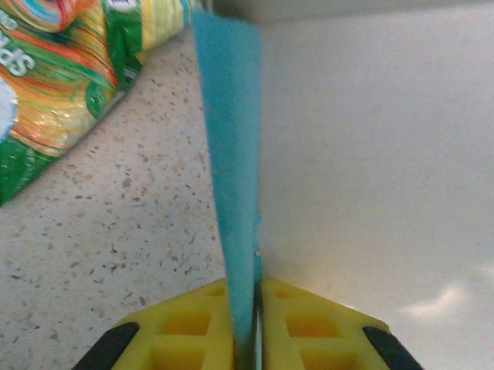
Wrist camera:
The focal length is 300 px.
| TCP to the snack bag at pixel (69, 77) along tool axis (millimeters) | 72 |
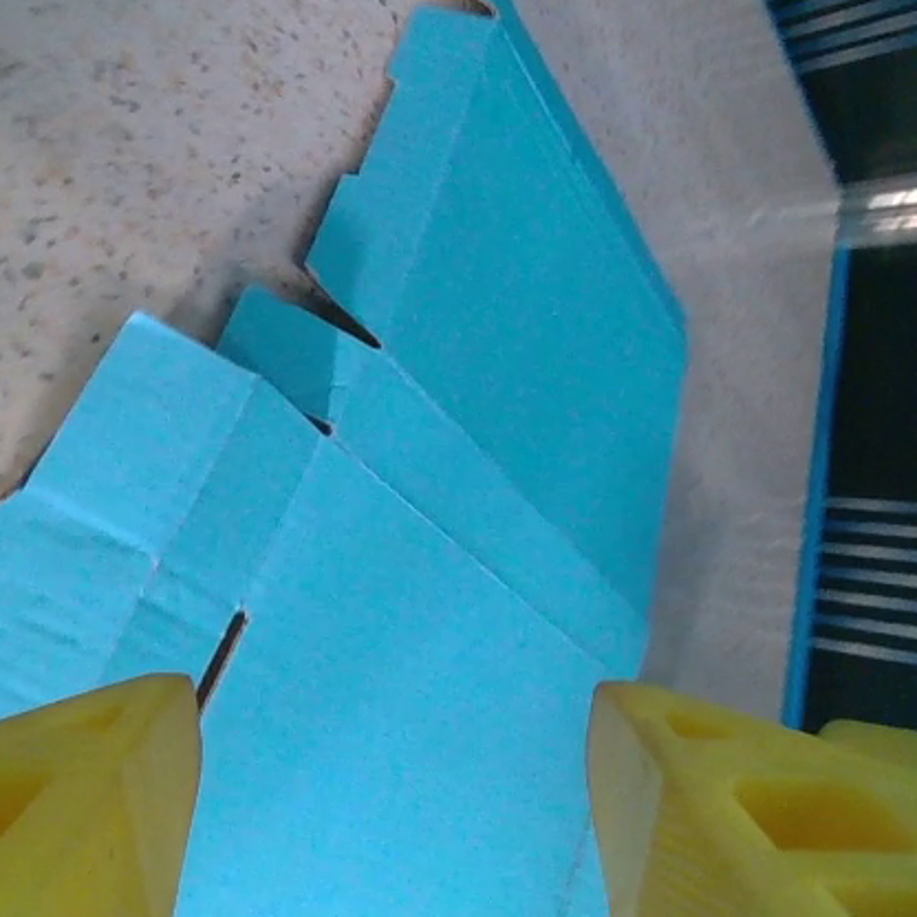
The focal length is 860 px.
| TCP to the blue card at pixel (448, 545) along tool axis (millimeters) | 131 |
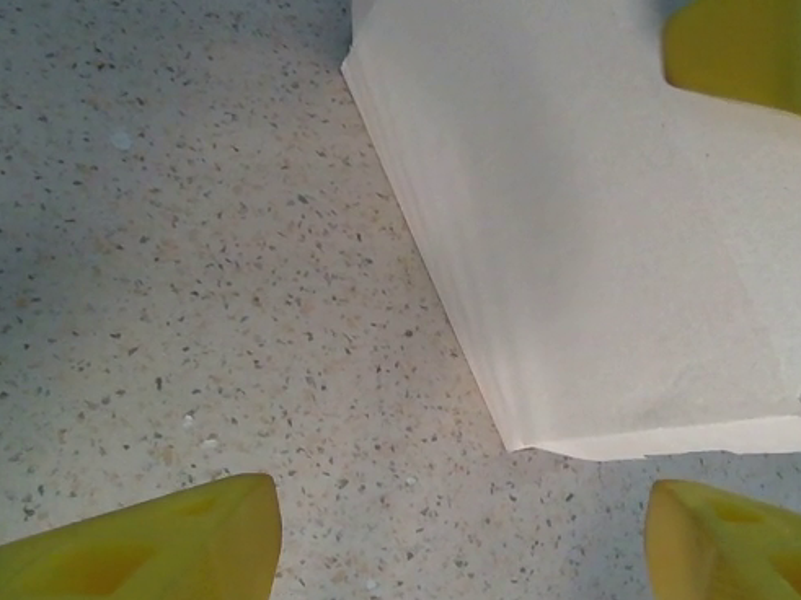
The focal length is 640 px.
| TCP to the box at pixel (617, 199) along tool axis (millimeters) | 107 |
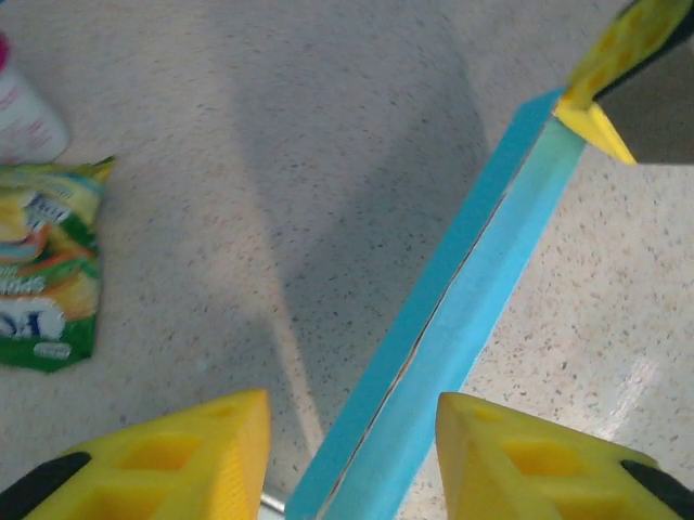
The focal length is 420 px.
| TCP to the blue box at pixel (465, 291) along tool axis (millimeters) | 77 |
